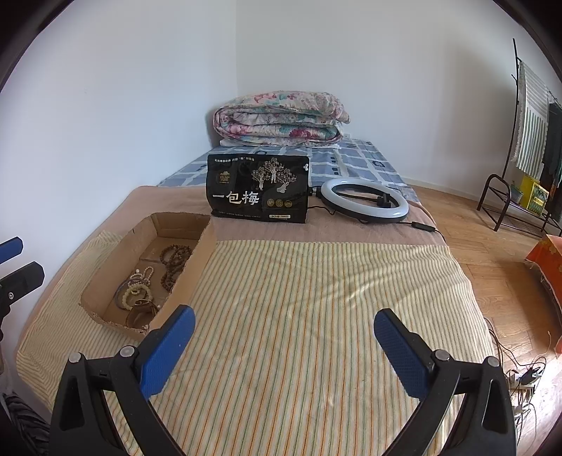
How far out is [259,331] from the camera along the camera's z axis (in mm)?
280

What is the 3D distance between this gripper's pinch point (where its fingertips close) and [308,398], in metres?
0.168

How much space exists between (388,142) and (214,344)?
1.747 m

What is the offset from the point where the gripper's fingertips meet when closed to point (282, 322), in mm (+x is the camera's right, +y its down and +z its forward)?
(0, 74, 161)

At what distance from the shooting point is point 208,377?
22.2 centimetres

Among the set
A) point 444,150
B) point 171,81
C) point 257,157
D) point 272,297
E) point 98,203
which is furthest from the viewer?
point 444,150

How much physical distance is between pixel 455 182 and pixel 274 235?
1.936 metres

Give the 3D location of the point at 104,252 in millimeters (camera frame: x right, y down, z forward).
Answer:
(-434, 19, 397)

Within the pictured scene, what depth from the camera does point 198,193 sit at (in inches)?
24.27

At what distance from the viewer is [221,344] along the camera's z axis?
26.2 centimetres

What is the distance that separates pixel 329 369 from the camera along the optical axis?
0.772 ft

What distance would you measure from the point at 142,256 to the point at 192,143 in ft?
2.689

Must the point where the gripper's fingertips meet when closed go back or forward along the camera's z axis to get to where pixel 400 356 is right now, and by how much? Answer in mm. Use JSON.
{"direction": "back", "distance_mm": 55}

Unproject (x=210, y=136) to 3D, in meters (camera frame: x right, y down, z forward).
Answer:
(-0.429, -0.646, 1.129)

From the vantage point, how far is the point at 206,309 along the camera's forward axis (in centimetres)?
30.3

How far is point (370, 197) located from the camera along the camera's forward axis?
585 mm

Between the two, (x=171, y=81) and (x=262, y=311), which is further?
(x=171, y=81)

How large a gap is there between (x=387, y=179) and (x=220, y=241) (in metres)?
0.701

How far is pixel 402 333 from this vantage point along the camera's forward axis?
0.260 ft

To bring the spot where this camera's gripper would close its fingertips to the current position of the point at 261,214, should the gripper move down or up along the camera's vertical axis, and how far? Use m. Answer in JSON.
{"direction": "up", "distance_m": 0.104}

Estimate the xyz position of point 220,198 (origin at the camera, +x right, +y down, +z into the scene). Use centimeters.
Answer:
(-14.4, -10.7, 48.1)

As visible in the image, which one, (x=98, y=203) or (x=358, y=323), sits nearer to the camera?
(x=358, y=323)

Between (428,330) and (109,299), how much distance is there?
541 mm

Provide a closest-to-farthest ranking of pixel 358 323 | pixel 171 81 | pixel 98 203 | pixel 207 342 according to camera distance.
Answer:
pixel 207 342, pixel 358 323, pixel 98 203, pixel 171 81

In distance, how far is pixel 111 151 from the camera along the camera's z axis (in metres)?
0.495

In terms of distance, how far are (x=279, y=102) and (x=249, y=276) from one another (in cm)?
98.9

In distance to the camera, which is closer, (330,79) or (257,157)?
(257,157)
